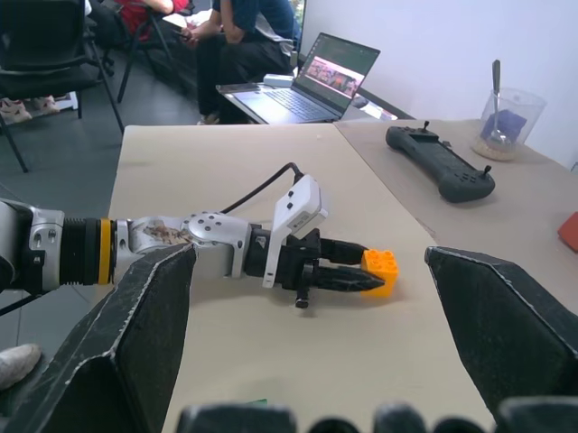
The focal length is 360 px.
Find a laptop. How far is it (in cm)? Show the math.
Pixel: (338, 65)
Edge pixels: (265, 121), (370, 48)
Size in the image = sqrt((370 - 265)^2 + (121 - 48)^2) = 128 px
Physical size ≈ 38.1 cm
Distance = focal length * physical size / size in the image = 360 * 38.1 / 128 = 107.2 cm
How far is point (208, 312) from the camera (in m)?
0.335
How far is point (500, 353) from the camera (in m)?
0.072
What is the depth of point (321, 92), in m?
1.173
